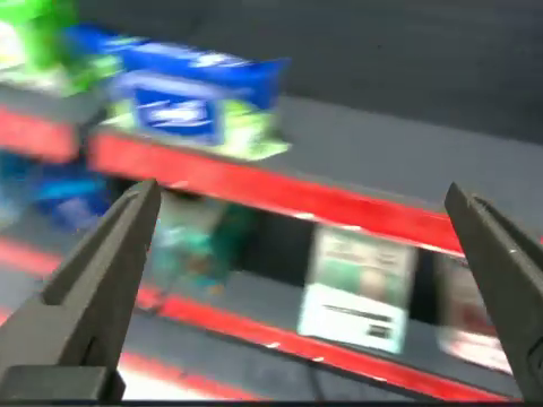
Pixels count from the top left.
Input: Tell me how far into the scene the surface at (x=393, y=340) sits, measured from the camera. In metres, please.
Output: approximately 0.641 m
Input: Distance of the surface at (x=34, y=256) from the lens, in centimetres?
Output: approximately 82.0 cm
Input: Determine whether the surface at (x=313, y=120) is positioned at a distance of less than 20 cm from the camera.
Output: no
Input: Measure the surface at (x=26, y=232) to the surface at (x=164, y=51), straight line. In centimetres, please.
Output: approximately 74.1 cm
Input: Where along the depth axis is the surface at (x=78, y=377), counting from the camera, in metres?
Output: approximately 0.062 m
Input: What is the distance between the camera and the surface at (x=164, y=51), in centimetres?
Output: approximately 33.0 cm
